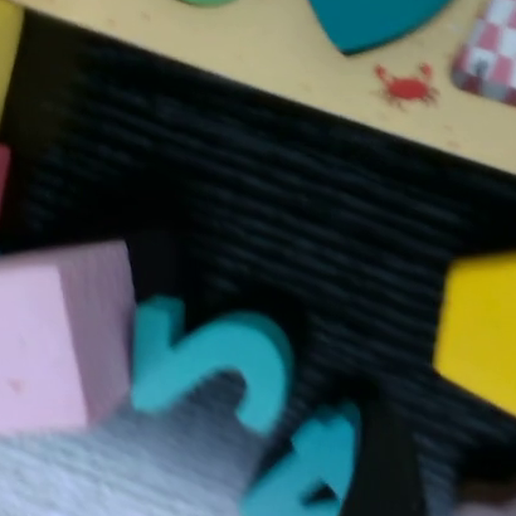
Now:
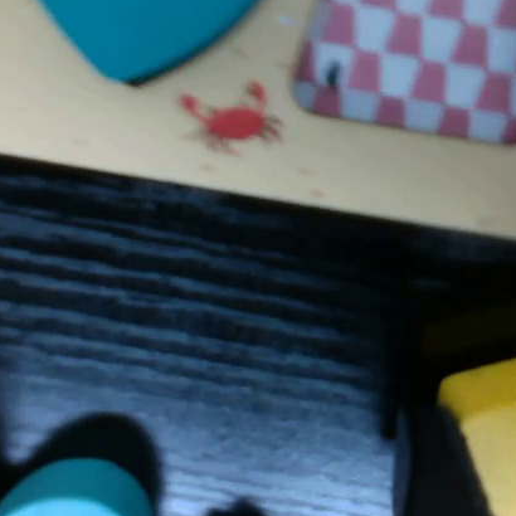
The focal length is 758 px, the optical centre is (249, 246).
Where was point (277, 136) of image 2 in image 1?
[434, 101]
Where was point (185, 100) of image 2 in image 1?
[378, 69]
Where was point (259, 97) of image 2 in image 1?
[427, 74]
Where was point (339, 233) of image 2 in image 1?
[463, 182]
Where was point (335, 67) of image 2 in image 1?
[482, 64]
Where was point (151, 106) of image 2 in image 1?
[356, 70]
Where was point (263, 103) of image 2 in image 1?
[428, 78]
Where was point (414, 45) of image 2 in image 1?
out of view
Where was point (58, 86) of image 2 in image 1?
[301, 49]
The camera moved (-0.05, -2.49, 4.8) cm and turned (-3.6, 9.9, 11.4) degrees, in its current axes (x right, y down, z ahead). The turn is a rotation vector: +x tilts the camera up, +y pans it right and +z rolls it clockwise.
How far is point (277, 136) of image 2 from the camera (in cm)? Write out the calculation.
Match in image 1: (434, 101)
Lens distortion: small
Corrected for the turn = (434, 101) rotated by (3.6, -9.9, -11.4) degrees = (266, 34)
Disparity in y = 34 - 136 = -102 px
Pixels from centre = 34 - 246 = -212 px
Depth = (focal length * move down - pixels from centre * move ahead) / disparity = (758 * (-2.49) - (-212) * 4.8) / (-102) = (-1887.42 - (-1017.6)) / (-102) = -869.82 / (-102) = 8.5 cm
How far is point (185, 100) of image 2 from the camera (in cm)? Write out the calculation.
Match in image 1: (378, 69)
Lens distortion: small
Corrected for the turn = (378, 69) rotated by (3.6, -9.9, -11.4) degrees = (205, 11)
Disparity in y = 11 - 100 = -89 px
Pixels from centre = 11 - 246 = -235 px
Depth = (focal length * move down - pixels from centre * move ahead) / disparity = (758 * (-2.49) - (-235) * 4.8) / (-89) = (-1887.42 - (-1128)) / (-89) = -759.42 / (-89) = 8.5 cm
